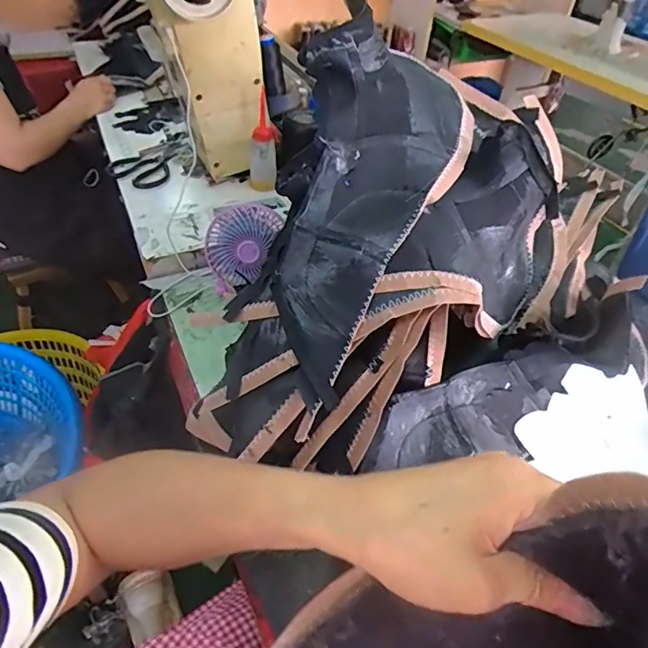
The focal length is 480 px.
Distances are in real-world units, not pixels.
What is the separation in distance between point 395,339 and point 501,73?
2.117 meters

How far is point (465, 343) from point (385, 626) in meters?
0.355

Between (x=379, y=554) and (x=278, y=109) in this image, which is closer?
(x=379, y=554)

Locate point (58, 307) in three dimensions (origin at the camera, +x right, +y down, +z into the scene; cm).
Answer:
(-71.1, -4.3, 130.1)

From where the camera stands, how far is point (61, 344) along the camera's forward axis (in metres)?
1.194

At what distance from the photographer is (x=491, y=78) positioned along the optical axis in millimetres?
2127

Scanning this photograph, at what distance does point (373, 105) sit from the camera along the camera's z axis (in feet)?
1.479

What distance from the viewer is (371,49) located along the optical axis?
0.432 m

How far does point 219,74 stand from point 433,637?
819 mm

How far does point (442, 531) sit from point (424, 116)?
406 mm

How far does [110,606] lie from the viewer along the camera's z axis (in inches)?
41.22

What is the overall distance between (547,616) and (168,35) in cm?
79.8

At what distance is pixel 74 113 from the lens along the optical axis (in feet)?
3.317

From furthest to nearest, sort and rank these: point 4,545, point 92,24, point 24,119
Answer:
point 92,24
point 24,119
point 4,545

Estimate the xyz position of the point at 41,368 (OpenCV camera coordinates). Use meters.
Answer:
(-0.472, 0.075, 0.809)

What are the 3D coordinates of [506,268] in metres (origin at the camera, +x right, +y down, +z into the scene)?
(0.202, -0.062, 0.535)

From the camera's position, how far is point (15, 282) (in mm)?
1087

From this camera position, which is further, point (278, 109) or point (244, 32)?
point (278, 109)

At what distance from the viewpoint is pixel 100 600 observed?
1.043 m

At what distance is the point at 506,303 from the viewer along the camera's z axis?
21.46 inches

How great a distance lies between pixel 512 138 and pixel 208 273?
0.490 m

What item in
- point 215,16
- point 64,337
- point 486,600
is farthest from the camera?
point 64,337
